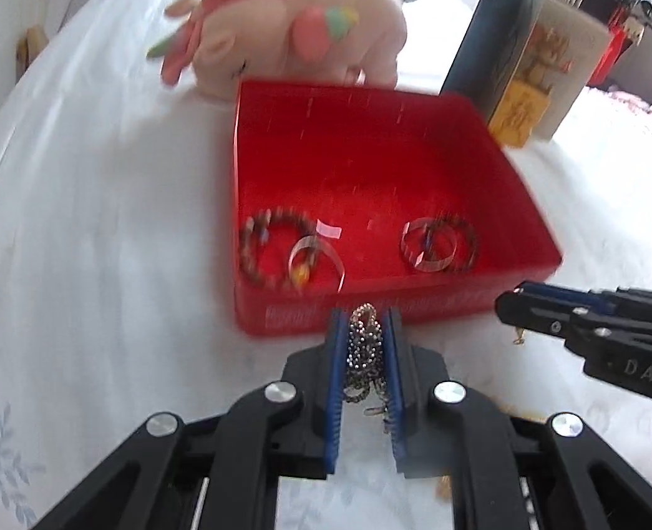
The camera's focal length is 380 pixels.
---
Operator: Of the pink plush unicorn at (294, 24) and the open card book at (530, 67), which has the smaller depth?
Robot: Looking at the pink plush unicorn at (294, 24) and the open card book at (530, 67), what sits nearer the lens is the pink plush unicorn.
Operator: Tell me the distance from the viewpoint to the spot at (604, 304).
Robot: From the lens, the spot at (604, 304) is about 6.4 inches away.
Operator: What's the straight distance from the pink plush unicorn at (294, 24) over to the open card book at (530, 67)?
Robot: The straight-line distance between the pink plush unicorn at (294, 24) and the open card book at (530, 67) is 12.1 inches.
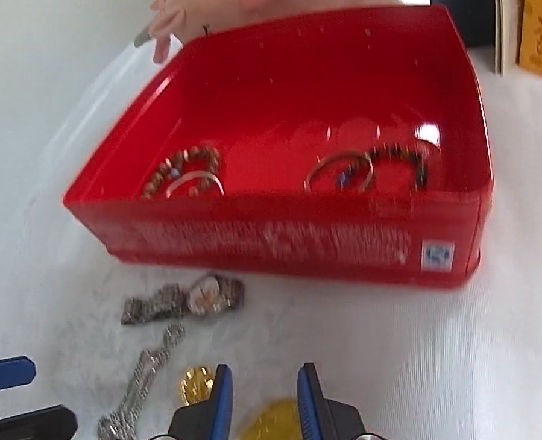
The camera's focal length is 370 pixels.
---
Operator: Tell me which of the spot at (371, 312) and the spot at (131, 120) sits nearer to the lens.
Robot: For the spot at (371, 312) versus the spot at (131, 120), closer to the camera is the spot at (371, 312).
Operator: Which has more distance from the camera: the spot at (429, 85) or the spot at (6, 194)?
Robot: Comparing the spot at (429, 85) and the spot at (6, 194), the more distant object is the spot at (6, 194).
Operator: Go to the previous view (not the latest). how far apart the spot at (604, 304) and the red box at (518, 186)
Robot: The red box at (518, 186) lies at a distance from the spot at (604, 304) of about 7.2 inches.
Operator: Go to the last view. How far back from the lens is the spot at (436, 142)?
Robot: The picture puts the spot at (436, 142) at a depth of 9.5 inches.
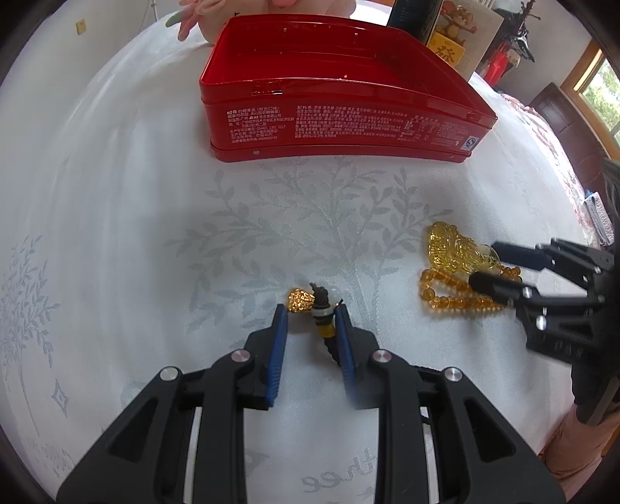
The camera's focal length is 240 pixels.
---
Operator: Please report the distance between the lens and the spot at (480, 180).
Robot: The spot at (480, 180) is at a depth of 7.7 inches.
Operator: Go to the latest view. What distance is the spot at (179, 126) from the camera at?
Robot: The camera is separated from the spot at (179, 126) by 6.8 inches.
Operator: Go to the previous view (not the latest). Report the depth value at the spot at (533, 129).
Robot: Seen from the camera, the spot at (533, 129) lies at a depth of 8.8 inches.
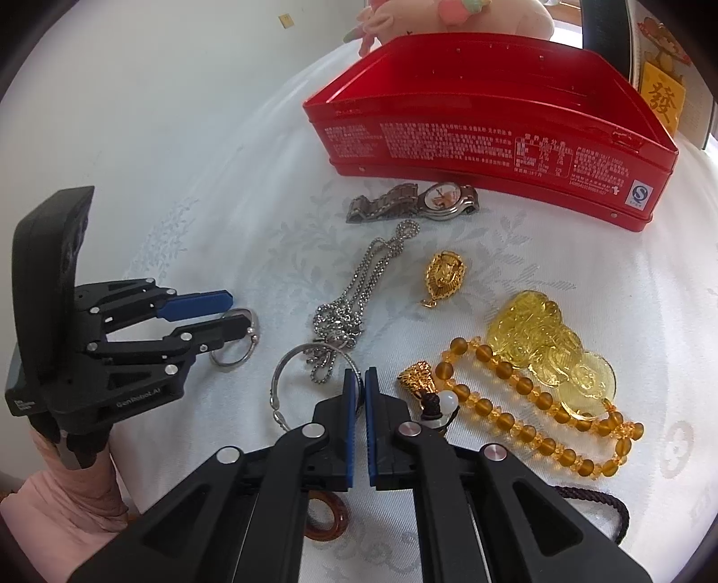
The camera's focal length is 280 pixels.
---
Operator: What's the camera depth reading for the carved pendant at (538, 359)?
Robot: The scene depth at the carved pendant at (538, 359) is 4.0 inches.
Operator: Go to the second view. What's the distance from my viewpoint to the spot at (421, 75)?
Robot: The distance between the lens and the spot at (421, 75) is 11.8 inches.
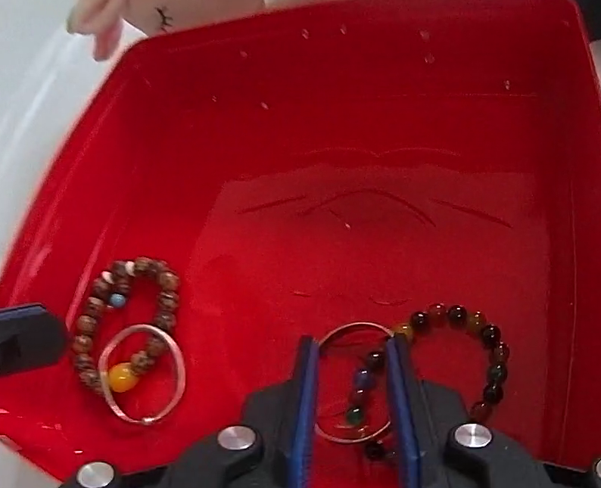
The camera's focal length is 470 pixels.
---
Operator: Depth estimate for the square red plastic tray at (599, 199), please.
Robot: Seen from the camera, the square red plastic tray at (599, 199) lies at a depth of 5.0 inches.
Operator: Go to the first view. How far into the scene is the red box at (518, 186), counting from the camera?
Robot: Looking through the camera, the red box at (518, 186) is about 12.4 inches away.
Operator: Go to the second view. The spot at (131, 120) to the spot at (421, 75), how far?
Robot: The real-world distance between the spot at (131, 120) and the spot at (421, 75) is approximately 9.9 inches.
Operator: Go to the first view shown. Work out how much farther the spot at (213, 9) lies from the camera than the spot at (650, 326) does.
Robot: The distance from the camera to the spot at (213, 9) minus the distance to the spot at (650, 326) comes out to 7.5 inches.
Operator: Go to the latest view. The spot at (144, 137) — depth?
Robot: Measured from the camera, the spot at (144, 137) is 11.1 inches away.
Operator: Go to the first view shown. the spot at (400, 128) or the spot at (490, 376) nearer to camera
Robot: Checking the spot at (400, 128) against the spot at (490, 376), the one with less depth is the spot at (490, 376).
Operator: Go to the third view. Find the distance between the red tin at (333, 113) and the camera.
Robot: Relative to the camera, the red tin at (333, 113) sits at a depth of 5.3 inches.
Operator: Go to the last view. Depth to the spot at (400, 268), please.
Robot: The range from the camera to the spot at (400, 268) is 7.8 inches.
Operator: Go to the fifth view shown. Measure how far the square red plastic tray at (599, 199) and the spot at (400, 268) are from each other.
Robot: The distance from the square red plastic tray at (599, 199) to the spot at (400, 268) is 3.6 inches.
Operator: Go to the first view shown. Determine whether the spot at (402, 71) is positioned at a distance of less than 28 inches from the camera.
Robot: yes
